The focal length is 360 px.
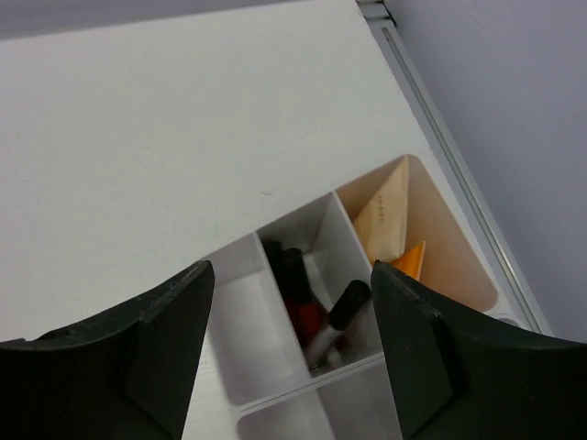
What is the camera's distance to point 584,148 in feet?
0.933

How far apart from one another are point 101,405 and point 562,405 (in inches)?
2.94

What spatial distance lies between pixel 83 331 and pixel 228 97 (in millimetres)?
329

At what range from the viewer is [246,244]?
233mm

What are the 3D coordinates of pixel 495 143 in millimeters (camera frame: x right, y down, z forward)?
(210, -77, 366)

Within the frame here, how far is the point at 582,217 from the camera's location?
297 mm

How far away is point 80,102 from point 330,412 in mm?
360

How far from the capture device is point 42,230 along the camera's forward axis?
30.1cm

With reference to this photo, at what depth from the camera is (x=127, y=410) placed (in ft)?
0.249

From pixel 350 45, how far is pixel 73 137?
12.10 inches

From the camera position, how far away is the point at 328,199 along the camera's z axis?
0.220 meters

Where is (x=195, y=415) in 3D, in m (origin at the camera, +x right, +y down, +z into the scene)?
(-0.069, 0.143, 0.260)

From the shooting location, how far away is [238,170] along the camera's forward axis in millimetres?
338

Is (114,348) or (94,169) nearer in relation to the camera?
(114,348)

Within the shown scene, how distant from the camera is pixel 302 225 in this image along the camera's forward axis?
9.46 inches

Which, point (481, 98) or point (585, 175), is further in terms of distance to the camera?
point (481, 98)

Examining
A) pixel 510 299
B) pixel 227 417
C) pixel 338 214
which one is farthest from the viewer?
pixel 510 299

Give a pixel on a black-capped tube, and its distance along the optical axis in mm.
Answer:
[341, 316], 201 mm

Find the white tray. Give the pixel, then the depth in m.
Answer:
(240, 348), 0.276 m
